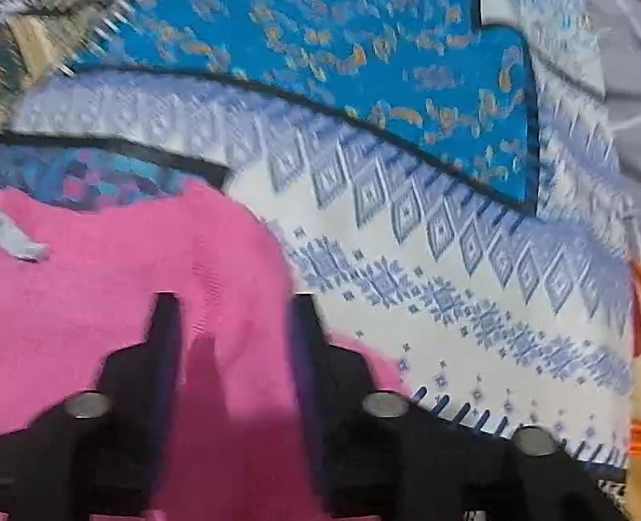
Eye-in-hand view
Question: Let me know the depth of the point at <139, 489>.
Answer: Around 6.7 cm.

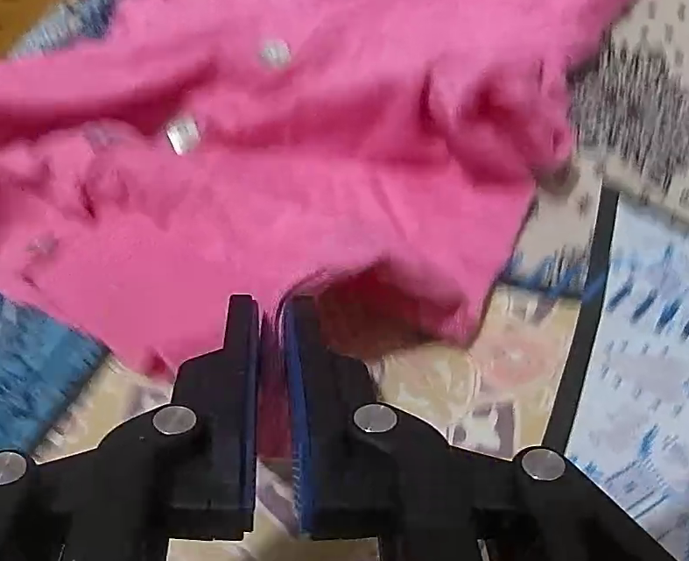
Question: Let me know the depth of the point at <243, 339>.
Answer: Around 10.6 cm.

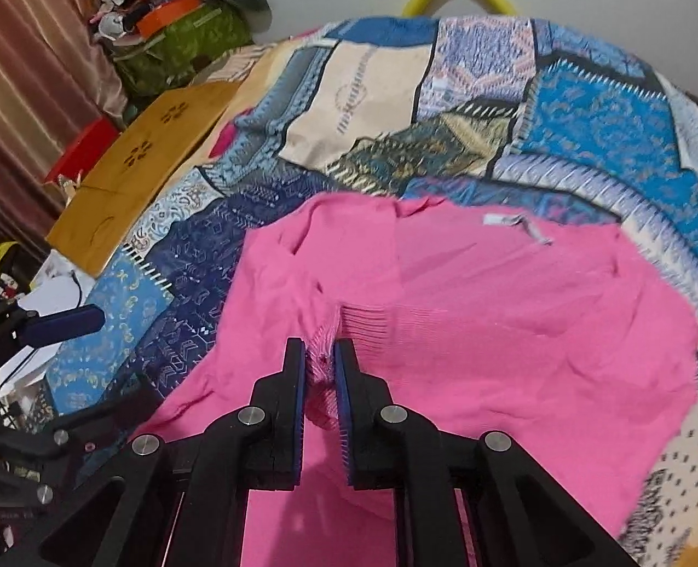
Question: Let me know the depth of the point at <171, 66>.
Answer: Around 109.0 cm.

